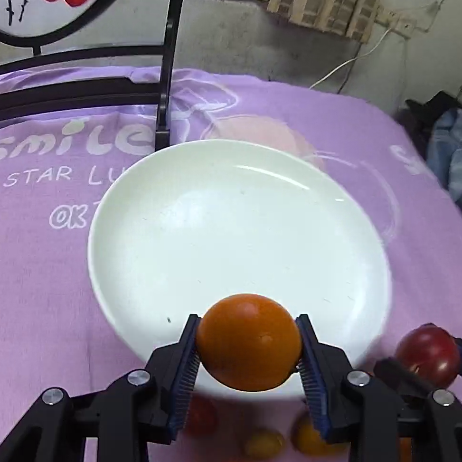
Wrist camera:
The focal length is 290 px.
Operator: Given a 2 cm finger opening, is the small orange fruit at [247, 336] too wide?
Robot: Yes.
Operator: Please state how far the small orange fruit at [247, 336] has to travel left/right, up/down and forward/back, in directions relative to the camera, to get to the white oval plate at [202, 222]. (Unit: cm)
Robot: Left 4.0 cm, up 5.4 cm, forward 16.9 cm.
